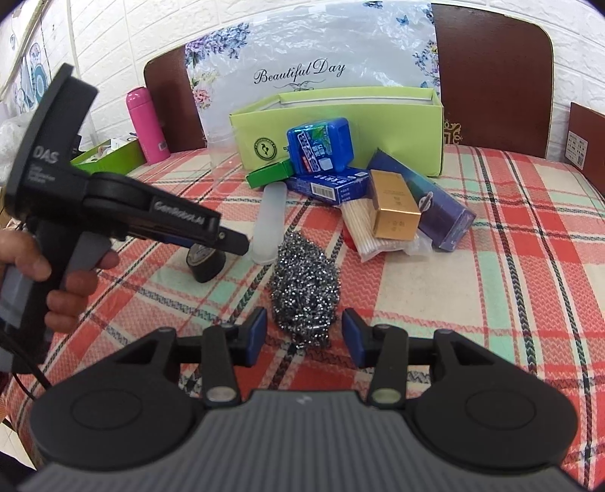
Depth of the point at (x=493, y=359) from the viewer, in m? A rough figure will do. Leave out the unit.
0.06
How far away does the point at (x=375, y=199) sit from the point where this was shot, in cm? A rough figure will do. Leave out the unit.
20
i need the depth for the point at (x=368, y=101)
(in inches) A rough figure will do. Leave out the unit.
16
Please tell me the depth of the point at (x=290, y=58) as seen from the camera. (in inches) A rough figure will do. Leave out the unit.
16
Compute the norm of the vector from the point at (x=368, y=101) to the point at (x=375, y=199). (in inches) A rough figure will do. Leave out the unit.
12
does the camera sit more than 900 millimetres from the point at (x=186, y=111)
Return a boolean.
false
